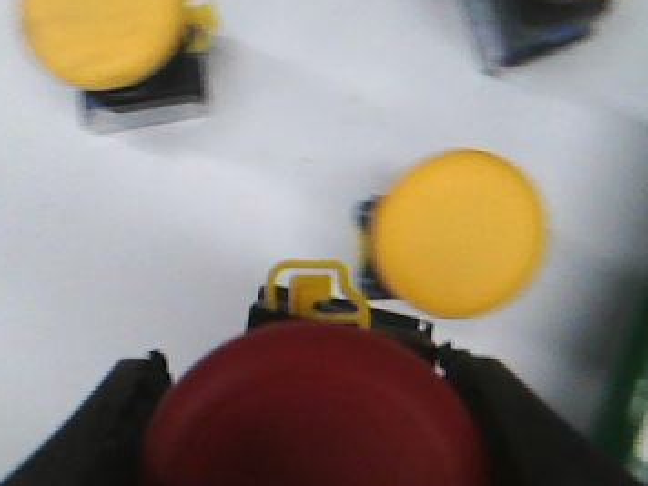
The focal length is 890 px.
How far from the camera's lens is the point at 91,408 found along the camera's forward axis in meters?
0.105

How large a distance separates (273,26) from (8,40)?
8.2cm

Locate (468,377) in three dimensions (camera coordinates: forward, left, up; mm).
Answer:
(117, -19, -17)

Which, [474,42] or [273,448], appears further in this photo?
[474,42]

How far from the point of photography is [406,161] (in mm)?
273

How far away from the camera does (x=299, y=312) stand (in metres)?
0.198

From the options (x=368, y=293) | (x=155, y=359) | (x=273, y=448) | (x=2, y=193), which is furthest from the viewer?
(x=2, y=193)

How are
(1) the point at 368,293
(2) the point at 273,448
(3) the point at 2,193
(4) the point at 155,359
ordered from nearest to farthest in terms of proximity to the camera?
(2) the point at 273,448 → (4) the point at 155,359 → (1) the point at 368,293 → (3) the point at 2,193

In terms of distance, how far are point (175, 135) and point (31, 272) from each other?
2.34 inches

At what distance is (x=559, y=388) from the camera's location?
0.270 meters

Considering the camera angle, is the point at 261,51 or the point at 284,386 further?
the point at 261,51

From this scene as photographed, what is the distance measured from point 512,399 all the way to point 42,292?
0.627 feet

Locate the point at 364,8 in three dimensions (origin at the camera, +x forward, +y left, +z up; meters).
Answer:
(0.276, -0.013, 0.073)

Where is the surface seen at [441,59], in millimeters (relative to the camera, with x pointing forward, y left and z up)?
(275, -36, 57)

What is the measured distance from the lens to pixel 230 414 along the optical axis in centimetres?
9.6

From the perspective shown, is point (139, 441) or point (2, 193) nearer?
point (139, 441)

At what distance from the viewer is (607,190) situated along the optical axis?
274 mm

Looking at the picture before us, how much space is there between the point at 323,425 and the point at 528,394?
0.029 m

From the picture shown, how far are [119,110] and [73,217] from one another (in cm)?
4.2

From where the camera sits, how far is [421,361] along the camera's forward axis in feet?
0.339

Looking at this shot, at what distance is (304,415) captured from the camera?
0.313 feet

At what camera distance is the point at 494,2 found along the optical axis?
0.247 m

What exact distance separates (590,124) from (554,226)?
0.110 ft
